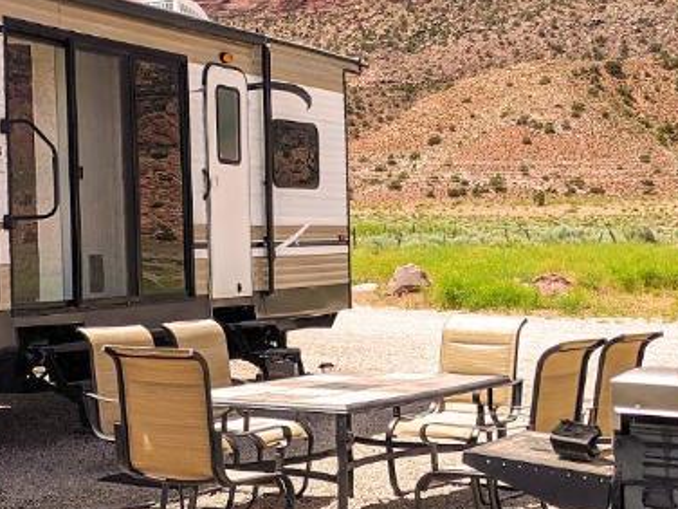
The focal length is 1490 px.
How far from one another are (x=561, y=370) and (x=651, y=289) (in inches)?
612

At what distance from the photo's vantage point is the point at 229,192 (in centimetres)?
1100

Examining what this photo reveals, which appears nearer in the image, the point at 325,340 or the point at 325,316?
the point at 325,316

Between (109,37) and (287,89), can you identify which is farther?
(287,89)

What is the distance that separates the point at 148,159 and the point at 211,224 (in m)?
0.67

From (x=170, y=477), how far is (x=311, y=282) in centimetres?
605

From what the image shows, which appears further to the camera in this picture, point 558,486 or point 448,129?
point 448,129

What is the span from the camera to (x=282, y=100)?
11.8m

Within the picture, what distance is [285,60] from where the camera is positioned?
39.0 ft

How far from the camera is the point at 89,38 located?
31.0 ft

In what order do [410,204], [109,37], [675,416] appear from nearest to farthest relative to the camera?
[675,416] → [109,37] → [410,204]

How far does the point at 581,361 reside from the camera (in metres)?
6.62

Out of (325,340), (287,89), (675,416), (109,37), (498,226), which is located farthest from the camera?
(498,226)

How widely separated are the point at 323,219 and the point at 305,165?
556 mm

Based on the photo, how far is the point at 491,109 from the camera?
194ft

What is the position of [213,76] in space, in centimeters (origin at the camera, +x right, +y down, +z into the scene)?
(-92, -130, 1083)

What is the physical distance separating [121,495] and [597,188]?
47.9 m

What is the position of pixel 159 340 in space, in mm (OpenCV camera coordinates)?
(-938, 446, 7779)

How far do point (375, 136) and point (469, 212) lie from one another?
10144 mm

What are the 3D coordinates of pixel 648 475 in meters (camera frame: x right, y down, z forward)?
(0.75, 0.53, 3.69)

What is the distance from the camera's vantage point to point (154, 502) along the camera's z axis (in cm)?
758

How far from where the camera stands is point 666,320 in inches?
733

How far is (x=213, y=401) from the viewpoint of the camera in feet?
22.1
